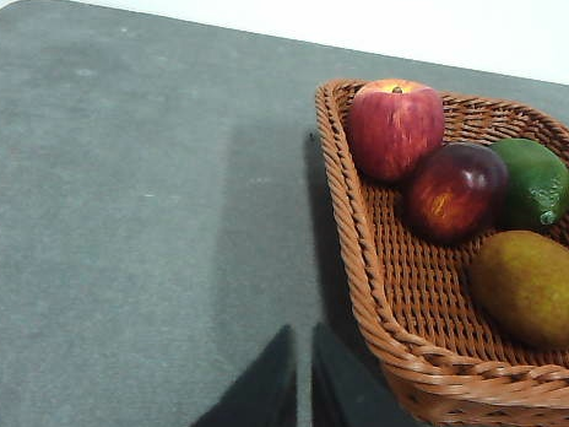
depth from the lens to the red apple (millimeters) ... 367
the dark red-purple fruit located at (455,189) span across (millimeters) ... 68
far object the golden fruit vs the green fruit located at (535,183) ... green fruit
